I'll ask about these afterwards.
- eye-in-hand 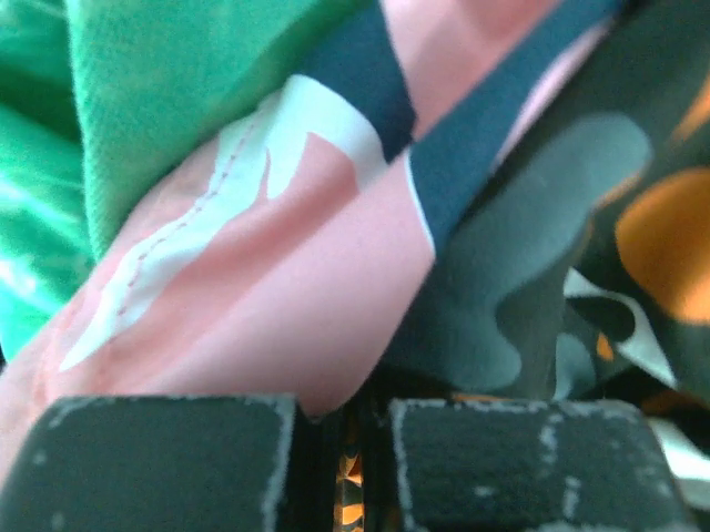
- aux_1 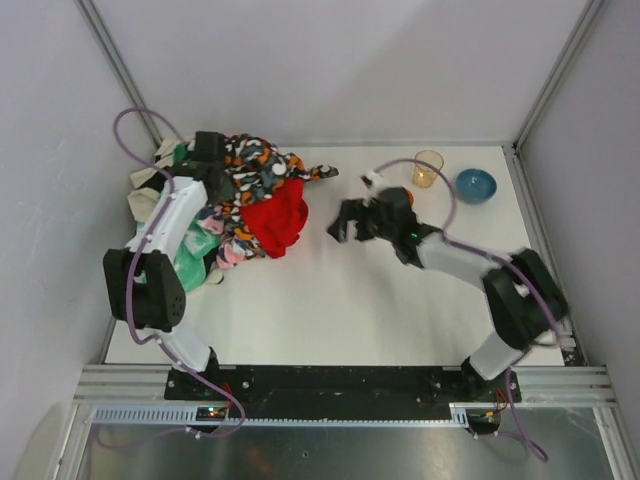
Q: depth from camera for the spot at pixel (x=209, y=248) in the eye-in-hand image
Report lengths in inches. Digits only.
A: 3.4
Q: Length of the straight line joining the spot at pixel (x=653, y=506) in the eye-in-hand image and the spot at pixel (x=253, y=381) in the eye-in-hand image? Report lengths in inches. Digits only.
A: 2.4
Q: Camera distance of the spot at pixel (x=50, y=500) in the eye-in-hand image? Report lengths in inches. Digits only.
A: 1.2
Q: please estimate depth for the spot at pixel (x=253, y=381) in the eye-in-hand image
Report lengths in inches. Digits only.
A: 3.0
